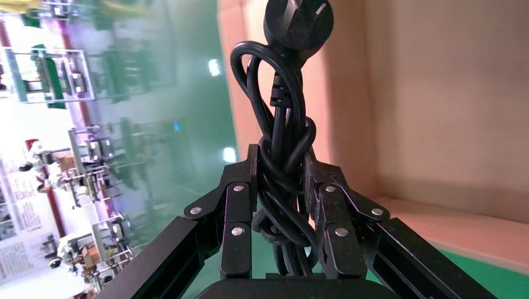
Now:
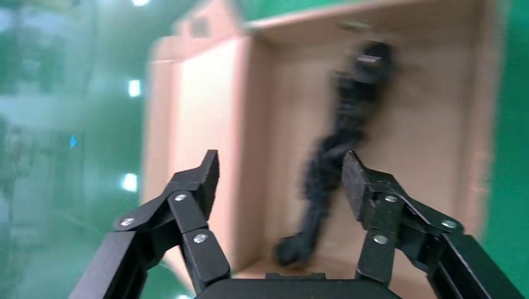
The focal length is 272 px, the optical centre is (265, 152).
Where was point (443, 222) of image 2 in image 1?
on the gripper
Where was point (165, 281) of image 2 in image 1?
hidden
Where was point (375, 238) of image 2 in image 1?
on the gripper
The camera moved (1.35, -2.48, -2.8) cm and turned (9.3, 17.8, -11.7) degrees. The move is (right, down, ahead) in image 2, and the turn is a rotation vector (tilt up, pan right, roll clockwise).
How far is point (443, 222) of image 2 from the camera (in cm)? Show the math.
Match in image 1: it moves with the camera, so can't triangulate
Depth ≈ 10.5 cm
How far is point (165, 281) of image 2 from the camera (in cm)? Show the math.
Match in image 1: hidden, so can't triangulate
Depth ≈ 39.7 cm
